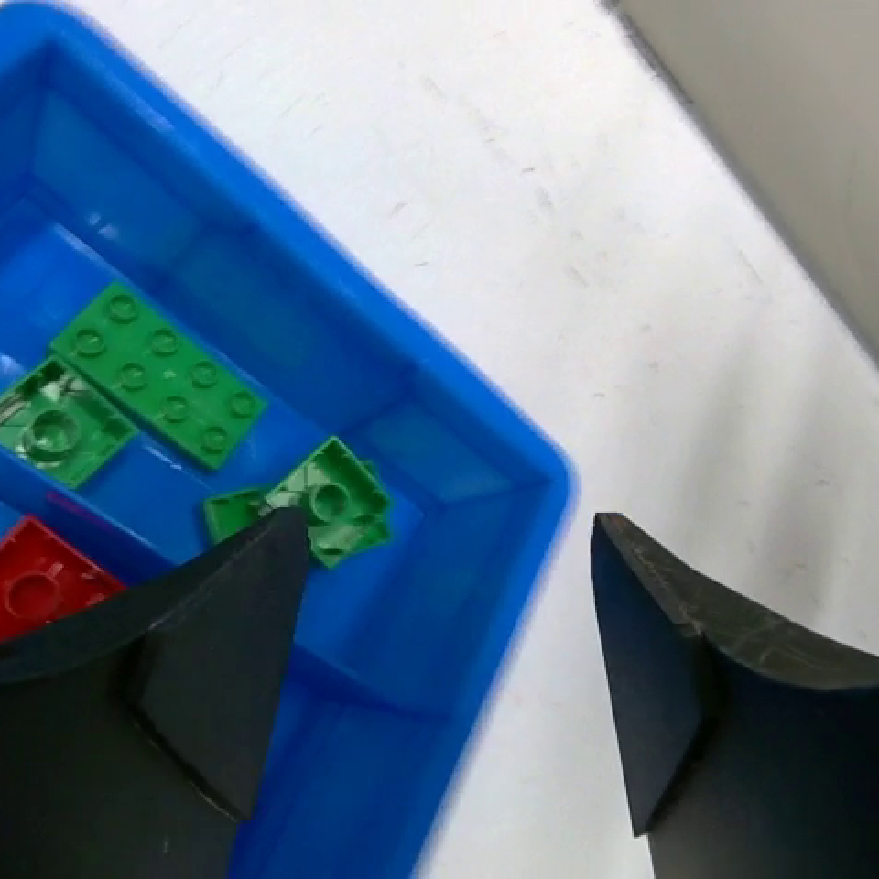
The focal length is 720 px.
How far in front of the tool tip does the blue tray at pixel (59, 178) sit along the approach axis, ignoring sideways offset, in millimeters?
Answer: 117 mm
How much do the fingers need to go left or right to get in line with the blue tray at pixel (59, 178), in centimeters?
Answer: left 12 cm
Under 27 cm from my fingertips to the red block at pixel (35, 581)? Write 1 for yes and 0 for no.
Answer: 1
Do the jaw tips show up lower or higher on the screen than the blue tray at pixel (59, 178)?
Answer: lower
